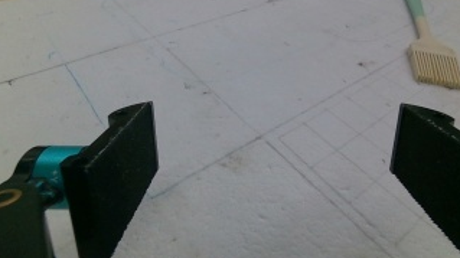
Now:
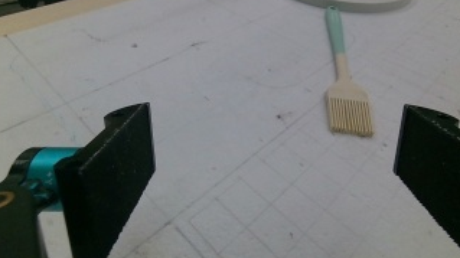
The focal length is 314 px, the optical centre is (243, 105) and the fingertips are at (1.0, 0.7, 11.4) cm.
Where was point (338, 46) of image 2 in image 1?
[417, 11]
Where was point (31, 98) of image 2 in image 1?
[122, 30]
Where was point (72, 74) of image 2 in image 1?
[157, 15]
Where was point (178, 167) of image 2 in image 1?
[264, 95]
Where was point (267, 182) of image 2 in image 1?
[354, 115]
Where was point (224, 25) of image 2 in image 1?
out of view
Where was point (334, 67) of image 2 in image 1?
[414, 28]
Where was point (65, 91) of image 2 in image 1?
[152, 28]
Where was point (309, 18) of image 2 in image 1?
out of view
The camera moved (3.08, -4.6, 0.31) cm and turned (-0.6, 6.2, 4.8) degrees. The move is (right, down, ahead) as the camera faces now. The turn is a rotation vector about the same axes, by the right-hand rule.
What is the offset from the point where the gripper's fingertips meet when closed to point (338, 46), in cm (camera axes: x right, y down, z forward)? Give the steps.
Same point in image 1: (417, 11)
Lens distortion: small
Without the rotation = (417, 11) rotated by (0.6, -6.2, -4.8) degrees = (367, 0)
Disparity in y = 0 − 46 = -46 px
Pixels from centre = 0 − 105 = -105 px
Depth = (focal length × move down − pixels from centre × move ahead) / disparity = (314 × (-4.6) − (-105) × 0.31) / (-46) = (-1444.4 − (-32.55)) / (-46) = -1411.85 / (-46) = 30.7 cm
Right of the camera = (x − centre x) × depth / focal length = (338 − 243) × 30.7 / 314 = 9.3 cm
Down from the camera = (y − centre y) × depth / focal length = (46 − 105) × 30.7 / 314 = -5.8 cm
Offset = (right, down, depth) − fingertips = (9.3, -5.8, 30.7) − (1.0, 0.7, 11.4) = (8.3, -6.5, 19.3) cm
Would closing now pinch that exact spot? no
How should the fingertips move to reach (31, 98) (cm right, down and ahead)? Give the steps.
Same point in image 1: (122, 30)
Lens distortion: small
Without the rotation = (122, 30) rotated by (0.6, -6.2, -4.8) degrees = (74, 35)
Disparity in y = 35 − 98 = -63 px
Pixels from centre = 35 − 105 = -70 px
Depth = (focal length × move down − pixels from centre × move ahead) / disparity = (314 × (-4.6) − (-70) × 0.31) / (-63) = (-1444.4 − (-21.7)) / (-63) = -1422.7 / (-63) = 22.6 cm
Right of the camera ≈ -15.5 cm
Down from the camera ≈ -0.5 cm
Offset = (right, down, depth) − fingertips = (-15.5, -0.5, 22.6) − (1.0, 0.7, 11.4) = (-16.5, -1.2, 11.2) cm
Would closing now pinch that exact spot? no
